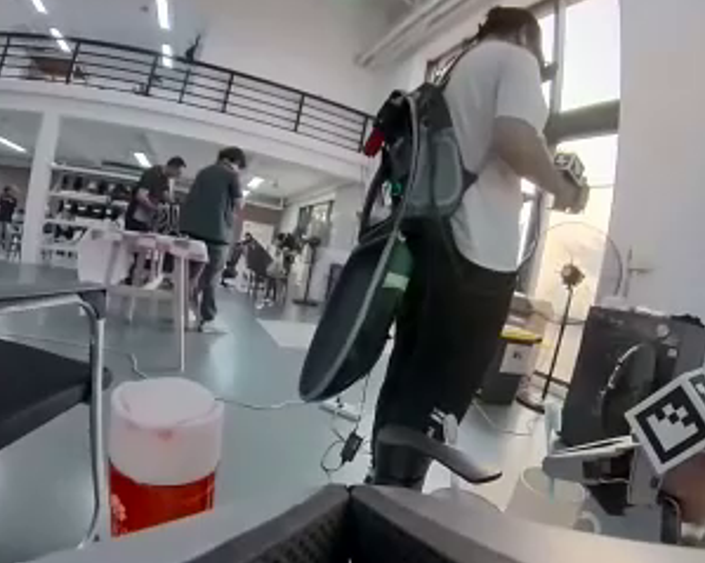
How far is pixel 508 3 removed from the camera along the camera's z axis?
151.86 inches

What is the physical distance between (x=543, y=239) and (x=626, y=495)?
11.569 ft

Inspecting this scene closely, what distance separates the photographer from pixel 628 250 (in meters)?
2.328

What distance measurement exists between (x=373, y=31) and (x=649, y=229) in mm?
5656

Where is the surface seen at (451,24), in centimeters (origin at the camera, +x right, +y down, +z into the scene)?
(146.8, -385.8, 465.4)

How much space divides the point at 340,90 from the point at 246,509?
6839 millimetres

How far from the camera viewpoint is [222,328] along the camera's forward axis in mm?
2932

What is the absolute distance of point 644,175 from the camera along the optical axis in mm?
2249

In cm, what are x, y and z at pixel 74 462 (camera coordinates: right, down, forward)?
(-90.7, 57.5, 88.6)

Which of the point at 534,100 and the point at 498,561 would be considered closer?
the point at 498,561

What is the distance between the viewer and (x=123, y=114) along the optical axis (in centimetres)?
465.7

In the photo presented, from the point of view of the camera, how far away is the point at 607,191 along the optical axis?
9.218 feet

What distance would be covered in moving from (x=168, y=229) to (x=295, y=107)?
10.937 ft

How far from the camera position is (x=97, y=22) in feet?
13.884

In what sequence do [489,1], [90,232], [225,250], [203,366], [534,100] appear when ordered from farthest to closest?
[489,1] > [225,250] > [203,366] > [90,232] > [534,100]

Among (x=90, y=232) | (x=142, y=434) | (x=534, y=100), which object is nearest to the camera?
(x=142, y=434)

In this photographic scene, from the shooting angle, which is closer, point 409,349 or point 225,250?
point 409,349

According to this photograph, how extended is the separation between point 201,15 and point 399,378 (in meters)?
6.466

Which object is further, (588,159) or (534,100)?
(588,159)

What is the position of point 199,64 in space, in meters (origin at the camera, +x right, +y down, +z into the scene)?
(-2.414, -3.510, 5.013)

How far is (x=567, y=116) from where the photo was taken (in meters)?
3.189

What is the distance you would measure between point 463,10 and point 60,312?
599.4 centimetres

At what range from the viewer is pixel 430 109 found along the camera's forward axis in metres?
0.846
